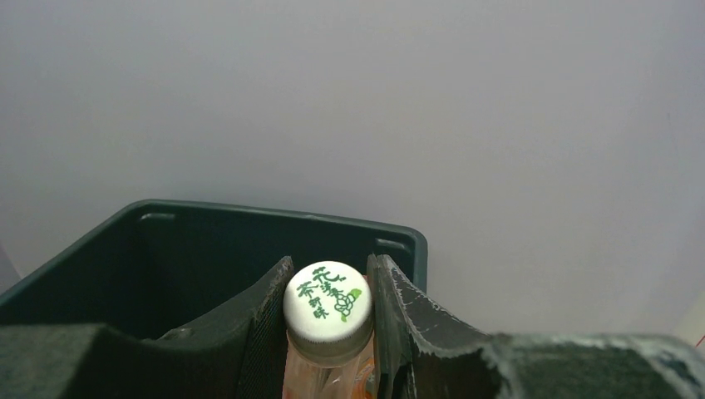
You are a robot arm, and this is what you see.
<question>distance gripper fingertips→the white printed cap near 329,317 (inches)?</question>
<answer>1.8 in</answer>
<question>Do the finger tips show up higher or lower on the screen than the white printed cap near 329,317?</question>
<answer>higher</answer>
